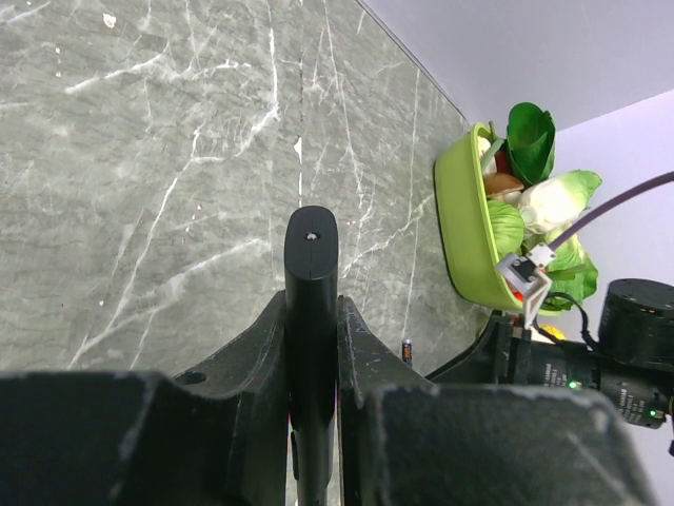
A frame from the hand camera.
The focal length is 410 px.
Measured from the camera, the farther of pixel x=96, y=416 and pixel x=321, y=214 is pixel x=321, y=214.
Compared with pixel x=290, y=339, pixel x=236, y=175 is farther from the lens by 0.221 m.
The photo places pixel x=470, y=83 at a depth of 0.768 m.
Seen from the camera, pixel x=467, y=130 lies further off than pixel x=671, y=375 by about 0.484 m.
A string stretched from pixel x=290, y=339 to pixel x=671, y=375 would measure 0.358 m.
